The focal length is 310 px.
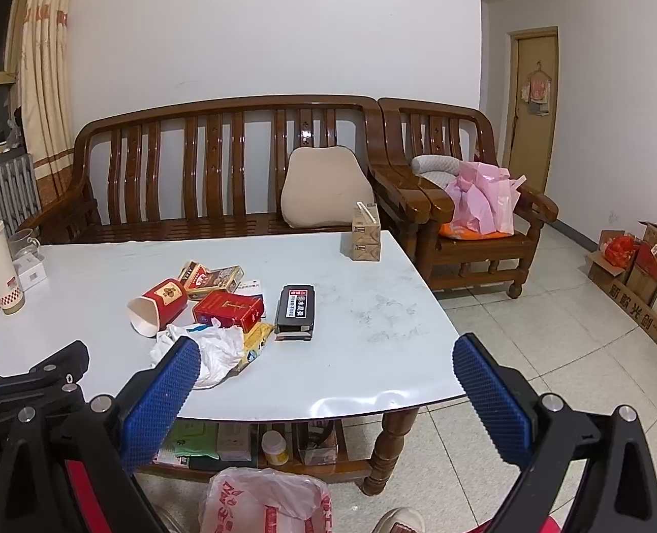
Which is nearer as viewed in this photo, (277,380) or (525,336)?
(277,380)

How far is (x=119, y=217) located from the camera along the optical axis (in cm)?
138.8

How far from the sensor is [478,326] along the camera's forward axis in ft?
3.899

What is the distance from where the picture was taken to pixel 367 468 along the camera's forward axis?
0.548m

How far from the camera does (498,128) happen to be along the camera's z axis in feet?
9.543

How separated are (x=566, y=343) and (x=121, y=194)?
7.504 ft

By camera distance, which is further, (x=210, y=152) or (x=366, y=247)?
(x=210, y=152)

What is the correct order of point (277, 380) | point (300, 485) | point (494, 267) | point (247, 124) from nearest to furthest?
point (277, 380)
point (300, 485)
point (494, 267)
point (247, 124)

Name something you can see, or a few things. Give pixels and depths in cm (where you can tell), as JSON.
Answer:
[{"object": "tipped red paper cup", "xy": [158, 306], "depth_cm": 38.2}, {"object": "red box", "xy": [228, 308], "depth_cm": 39.7}, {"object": "gold printed box", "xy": [209, 276], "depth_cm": 49.6}, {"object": "black box", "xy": [296, 311], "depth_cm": 42.8}, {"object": "white table", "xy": [368, 357], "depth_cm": 38.7}, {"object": "white plastic bag", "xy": [266, 525]}]

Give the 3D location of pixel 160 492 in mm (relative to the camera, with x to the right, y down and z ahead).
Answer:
(-435, 597, 565)

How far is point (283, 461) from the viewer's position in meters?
0.544

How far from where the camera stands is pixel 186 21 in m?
1.085

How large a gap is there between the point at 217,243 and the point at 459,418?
0.844 m

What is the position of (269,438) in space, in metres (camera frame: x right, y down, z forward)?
(-0.113, 0.331, 0.529)

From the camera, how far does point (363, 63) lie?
1.342 metres

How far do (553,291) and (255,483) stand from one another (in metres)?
1.666

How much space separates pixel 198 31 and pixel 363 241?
1.433 m

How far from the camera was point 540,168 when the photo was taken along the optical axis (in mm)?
2427
